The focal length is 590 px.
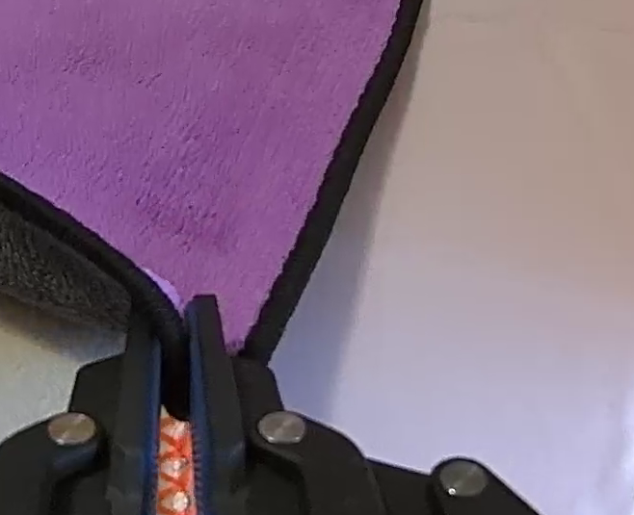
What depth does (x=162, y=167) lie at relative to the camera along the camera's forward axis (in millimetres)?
169

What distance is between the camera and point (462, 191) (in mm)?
187

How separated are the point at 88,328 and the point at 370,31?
13.9 cm

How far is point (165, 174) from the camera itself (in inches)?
6.61

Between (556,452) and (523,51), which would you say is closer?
(556,452)

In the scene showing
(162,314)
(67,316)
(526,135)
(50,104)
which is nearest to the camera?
(162,314)

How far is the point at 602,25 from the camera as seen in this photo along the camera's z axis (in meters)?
0.230

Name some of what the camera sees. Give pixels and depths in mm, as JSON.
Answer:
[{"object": "tabletop", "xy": [584, 190], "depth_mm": 195}]

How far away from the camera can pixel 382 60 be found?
19.7cm

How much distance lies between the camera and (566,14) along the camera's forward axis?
0.750 feet

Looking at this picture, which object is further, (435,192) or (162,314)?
(435,192)

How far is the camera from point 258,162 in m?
0.174

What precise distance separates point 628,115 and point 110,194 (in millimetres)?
199

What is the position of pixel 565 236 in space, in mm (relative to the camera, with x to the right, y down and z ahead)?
(85, -4, 187)

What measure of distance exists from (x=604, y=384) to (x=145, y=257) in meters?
0.147

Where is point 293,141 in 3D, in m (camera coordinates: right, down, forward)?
(-0.007, -0.035, 0.179)

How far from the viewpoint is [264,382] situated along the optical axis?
9.5 cm

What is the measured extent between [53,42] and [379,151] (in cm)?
11.8
